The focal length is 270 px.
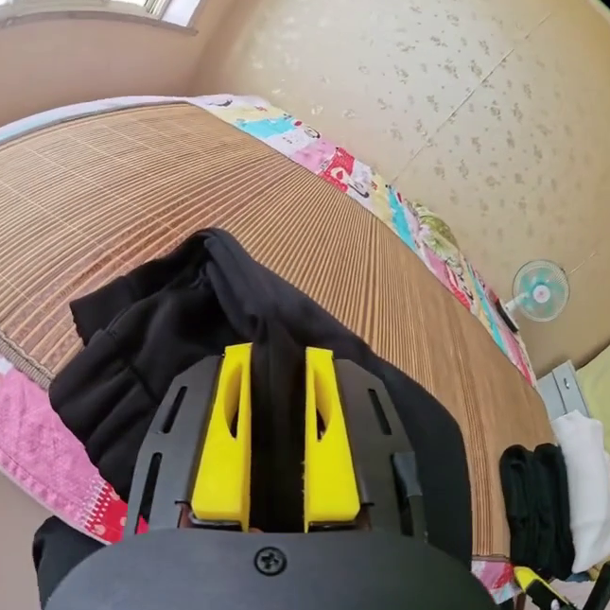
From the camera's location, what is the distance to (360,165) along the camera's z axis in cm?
140.0

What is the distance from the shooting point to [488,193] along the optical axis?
53.84 inches

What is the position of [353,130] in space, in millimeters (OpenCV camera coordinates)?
(288, -1015, 1391)

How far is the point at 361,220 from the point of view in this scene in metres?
0.781

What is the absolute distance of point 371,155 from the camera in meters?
1.446

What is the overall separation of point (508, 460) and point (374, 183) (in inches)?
52.08

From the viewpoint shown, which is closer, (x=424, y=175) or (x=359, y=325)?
(x=359, y=325)

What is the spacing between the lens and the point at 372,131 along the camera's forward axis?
137.2cm

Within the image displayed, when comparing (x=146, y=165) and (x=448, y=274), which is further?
(x=448, y=274)

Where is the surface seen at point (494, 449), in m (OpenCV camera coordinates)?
(0.477, 0.327, 0.498)

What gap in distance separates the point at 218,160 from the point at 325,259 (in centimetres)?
35.1

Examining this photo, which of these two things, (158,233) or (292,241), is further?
(292,241)

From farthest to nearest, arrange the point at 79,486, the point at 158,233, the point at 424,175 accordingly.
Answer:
the point at 424,175
the point at 158,233
the point at 79,486

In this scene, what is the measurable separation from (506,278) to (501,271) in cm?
6.7

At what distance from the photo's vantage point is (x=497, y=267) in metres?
1.574

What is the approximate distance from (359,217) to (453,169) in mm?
1066

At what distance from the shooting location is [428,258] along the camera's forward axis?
1073 millimetres

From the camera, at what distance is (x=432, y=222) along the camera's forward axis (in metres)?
1.341

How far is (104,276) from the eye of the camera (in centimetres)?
24.2

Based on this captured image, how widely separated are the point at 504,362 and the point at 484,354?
0.260 meters

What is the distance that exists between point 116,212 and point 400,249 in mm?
772

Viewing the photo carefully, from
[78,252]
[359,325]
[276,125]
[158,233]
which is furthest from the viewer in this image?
[276,125]

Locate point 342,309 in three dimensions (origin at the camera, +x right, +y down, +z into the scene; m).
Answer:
(0.062, 0.007, 0.438)
